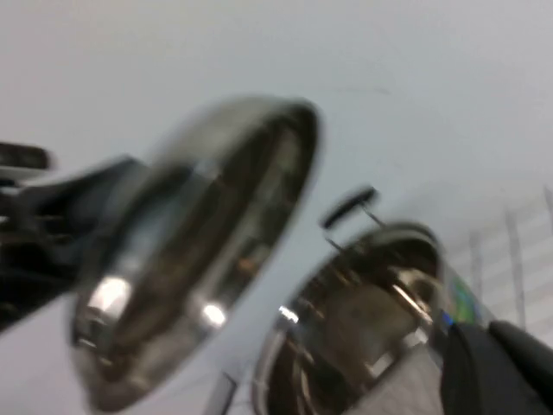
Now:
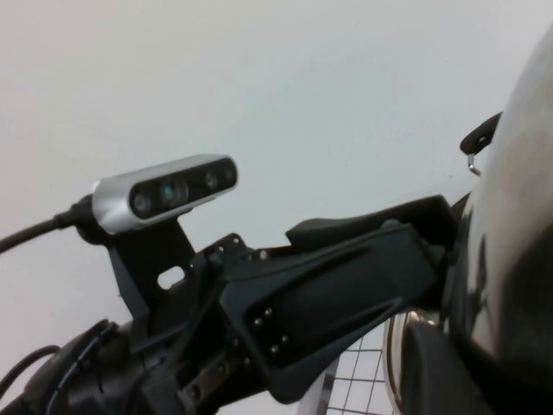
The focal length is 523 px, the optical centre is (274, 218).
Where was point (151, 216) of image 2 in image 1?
moved
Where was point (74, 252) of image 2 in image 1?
out of view
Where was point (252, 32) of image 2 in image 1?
[139, 115]
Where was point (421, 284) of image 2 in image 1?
moved
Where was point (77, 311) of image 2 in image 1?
out of view
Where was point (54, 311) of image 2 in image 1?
out of view
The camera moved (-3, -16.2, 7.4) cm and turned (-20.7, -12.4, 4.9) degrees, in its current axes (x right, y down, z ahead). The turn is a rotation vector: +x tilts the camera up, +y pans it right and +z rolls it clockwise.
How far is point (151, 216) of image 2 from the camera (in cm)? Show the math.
Same point in image 1: it moved, so can't triangulate
Depth by eye ~ 23.5 cm
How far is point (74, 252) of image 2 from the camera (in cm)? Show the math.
Same point in image 1: out of view, so can't triangulate
Depth by eye ~ 69.4 cm
